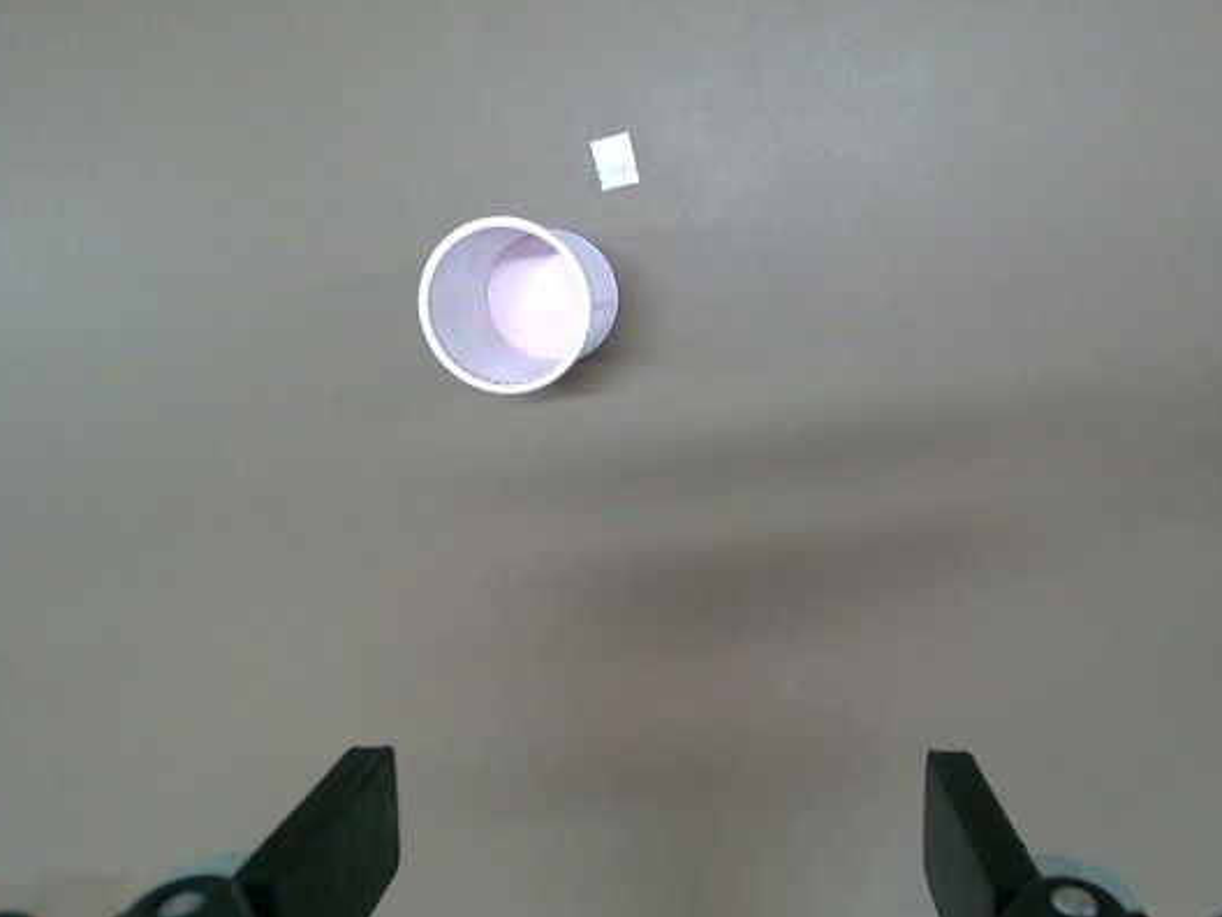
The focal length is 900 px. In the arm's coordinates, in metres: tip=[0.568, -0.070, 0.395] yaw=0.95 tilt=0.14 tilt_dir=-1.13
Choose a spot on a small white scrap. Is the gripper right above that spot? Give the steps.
Small white scrap: at (616, 172)
Spot straight below the gripper: (748, 393)
Gap right in the picture ≈ -0.078 m
Gap up in the picture ≈ 0.135 m
Picture right, in the arm's axes = (cos(yaw), sin(yaw)) = (cos(0.95), sin(0.95)) = (0.582, 0.813)
Picture up, in the arm's axes = (-sin(yaw), cos(yaw)) = (-0.813, 0.582)
Move = gap right × picture right + gap up × picture up = -0.078 × (0.582, 0.813) + 0.135 × (-0.813, 0.582) = (-0.155, 0.015) m
New position = tip + move = (0.568, -0.070) + (-0.155, 0.015) = (0.413, -0.055) m
Length of the move = √((-0.155)² + 0.015²) = 0.156 m
Lined up (within 0.02 m)? 0.156 ≥ 0.02, so no
